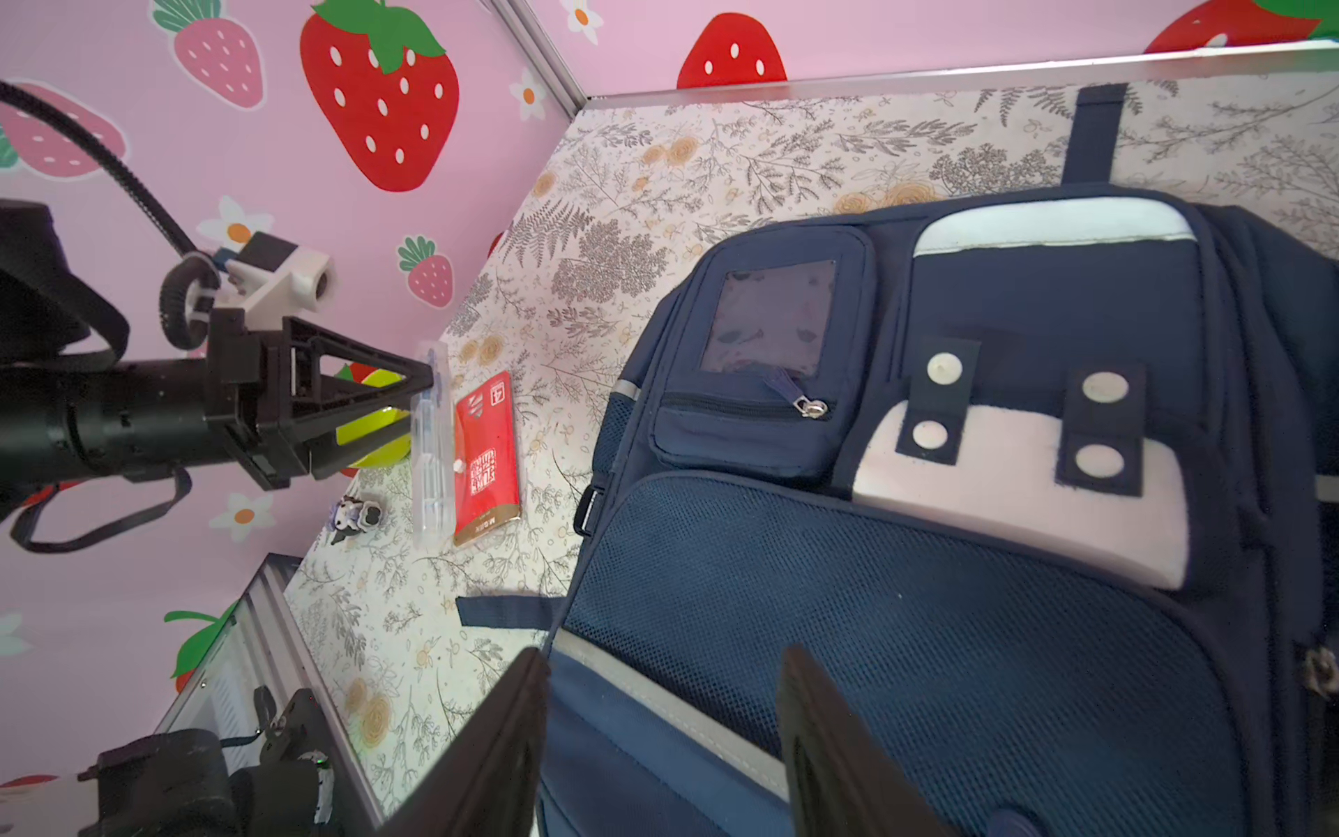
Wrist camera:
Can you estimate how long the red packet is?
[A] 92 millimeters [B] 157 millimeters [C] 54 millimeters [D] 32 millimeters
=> [B] 157 millimeters
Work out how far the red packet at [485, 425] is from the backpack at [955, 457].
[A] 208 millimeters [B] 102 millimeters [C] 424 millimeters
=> [C] 424 millimeters
